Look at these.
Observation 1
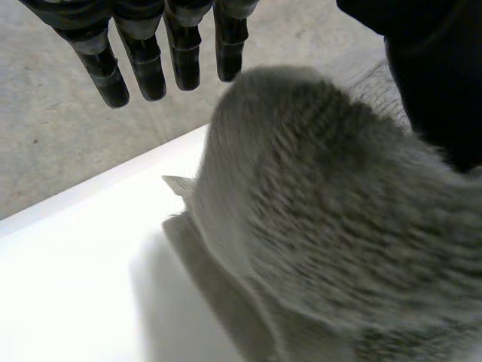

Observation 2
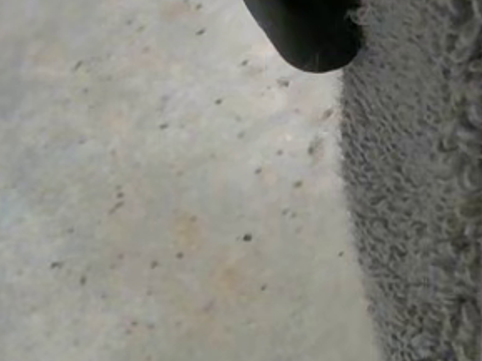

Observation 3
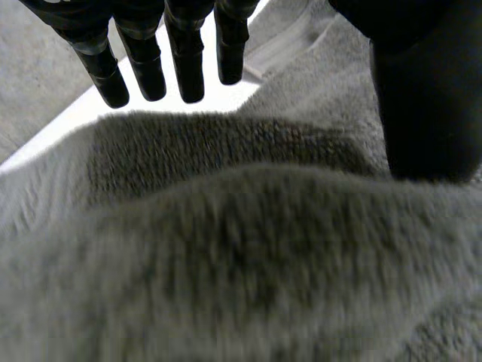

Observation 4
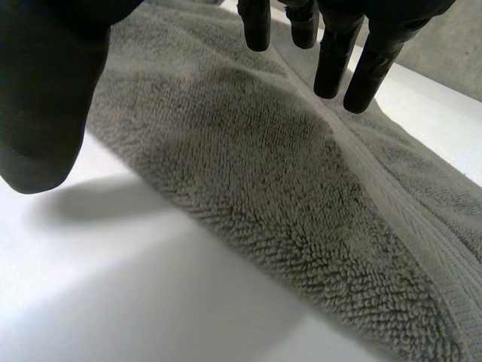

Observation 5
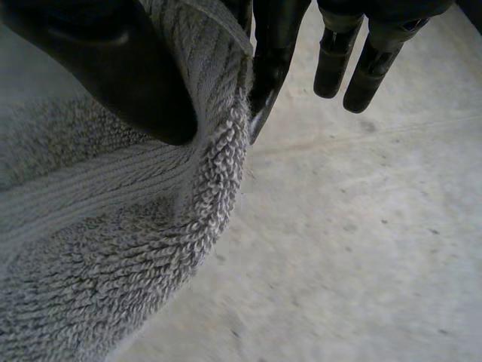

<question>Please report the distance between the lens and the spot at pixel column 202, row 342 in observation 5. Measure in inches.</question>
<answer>18.6 inches</answer>
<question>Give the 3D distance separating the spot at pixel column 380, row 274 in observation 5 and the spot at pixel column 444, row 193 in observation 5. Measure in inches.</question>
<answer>10.8 inches</answer>
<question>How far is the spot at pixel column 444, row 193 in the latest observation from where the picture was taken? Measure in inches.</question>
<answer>26.5 inches</answer>
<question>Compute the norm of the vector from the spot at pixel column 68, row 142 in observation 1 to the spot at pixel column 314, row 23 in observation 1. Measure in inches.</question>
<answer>25.0 inches</answer>
